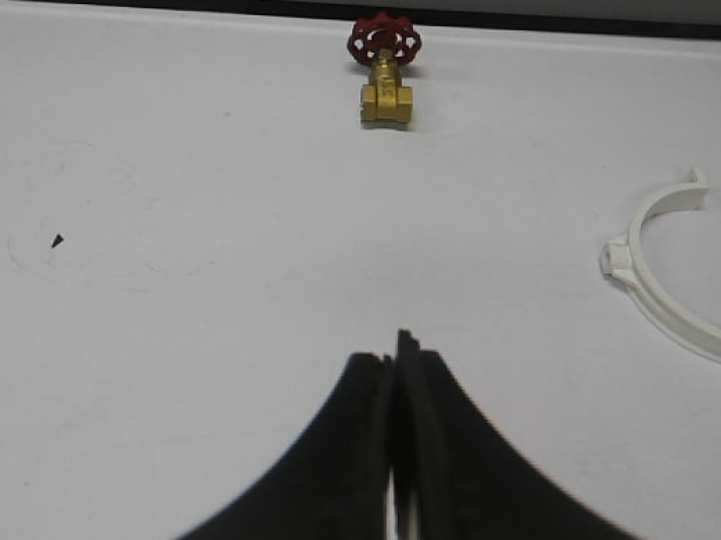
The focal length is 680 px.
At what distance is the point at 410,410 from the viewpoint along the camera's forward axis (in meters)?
0.10

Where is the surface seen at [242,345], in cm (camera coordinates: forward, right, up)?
(35.7, -6.1, -3.9)

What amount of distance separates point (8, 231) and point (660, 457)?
367 millimetres

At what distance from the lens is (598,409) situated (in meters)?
0.35

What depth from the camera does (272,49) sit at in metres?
0.51

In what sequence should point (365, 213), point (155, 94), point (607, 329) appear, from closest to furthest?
point (607, 329) → point (365, 213) → point (155, 94)

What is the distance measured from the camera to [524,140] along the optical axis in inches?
18.26

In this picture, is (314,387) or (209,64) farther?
(209,64)

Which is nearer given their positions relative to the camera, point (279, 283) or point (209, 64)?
point (279, 283)

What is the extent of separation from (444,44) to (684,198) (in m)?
0.22

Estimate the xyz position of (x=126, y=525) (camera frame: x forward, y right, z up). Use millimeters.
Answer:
(303, -100, -109)

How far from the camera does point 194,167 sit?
1.406 ft

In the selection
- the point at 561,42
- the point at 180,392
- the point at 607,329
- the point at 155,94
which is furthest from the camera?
the point at 561,42

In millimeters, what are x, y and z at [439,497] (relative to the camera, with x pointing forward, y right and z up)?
(76, 9, -25)

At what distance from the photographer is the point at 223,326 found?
14.27 inches

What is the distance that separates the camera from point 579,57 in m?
0.52

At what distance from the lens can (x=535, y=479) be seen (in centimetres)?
7.9

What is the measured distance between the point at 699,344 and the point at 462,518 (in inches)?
13.51

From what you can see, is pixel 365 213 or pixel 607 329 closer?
pixel 607 329

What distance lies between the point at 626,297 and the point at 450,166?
5.45 inches

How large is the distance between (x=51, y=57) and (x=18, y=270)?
186mm

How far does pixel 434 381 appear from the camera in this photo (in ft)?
0.36

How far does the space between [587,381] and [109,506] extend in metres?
0.24
